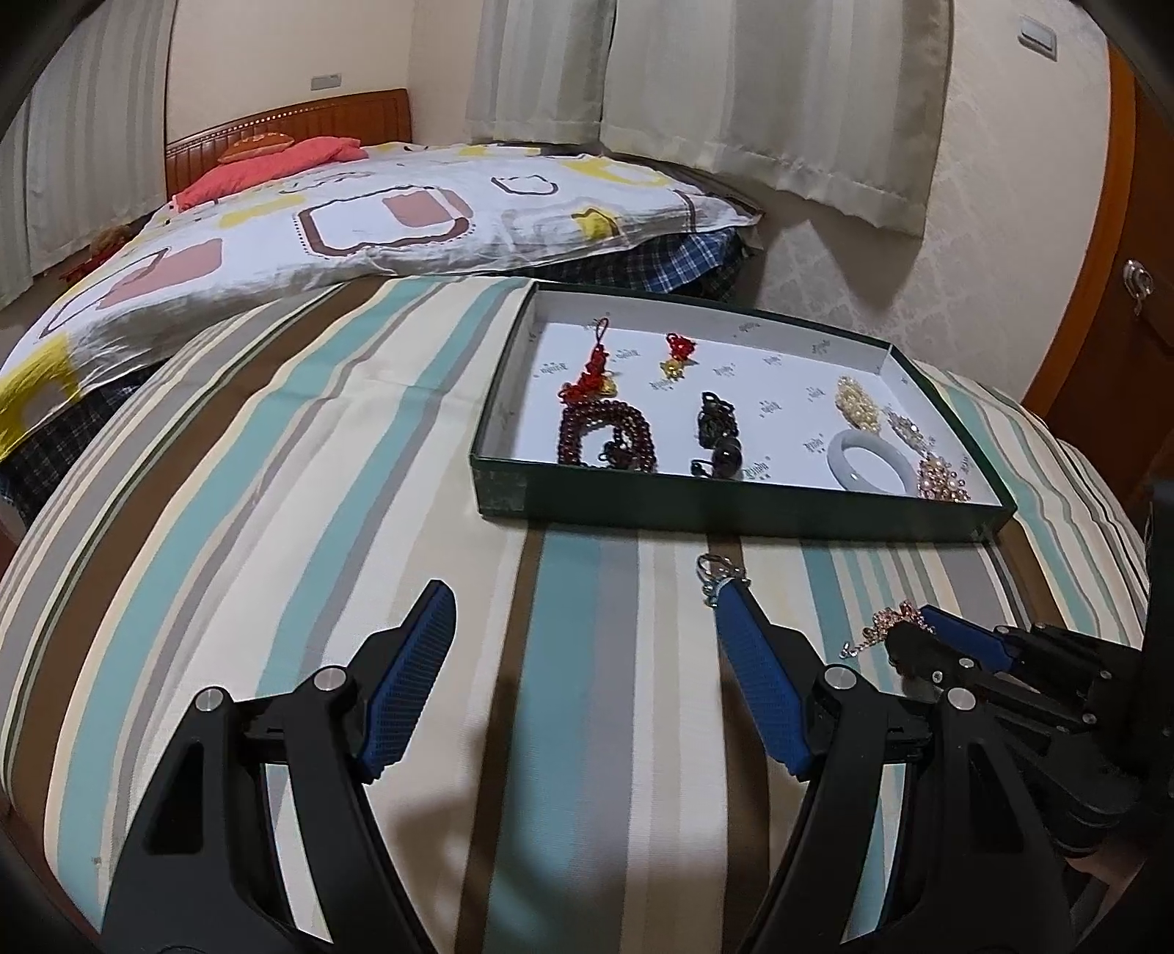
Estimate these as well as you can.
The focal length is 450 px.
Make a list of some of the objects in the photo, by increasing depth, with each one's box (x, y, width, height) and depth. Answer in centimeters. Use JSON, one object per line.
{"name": "pearl jewelry", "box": [919, 453, 52, 50], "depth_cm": 23.7}
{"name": "white jade bangle", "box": [826, 429, 93, 68], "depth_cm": 24.2}
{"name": "pearl jewelry", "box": [835, 376, 45, 59], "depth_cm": 28.6}
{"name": "green shallow box", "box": [470, 283, 546, 259], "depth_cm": 33.1}

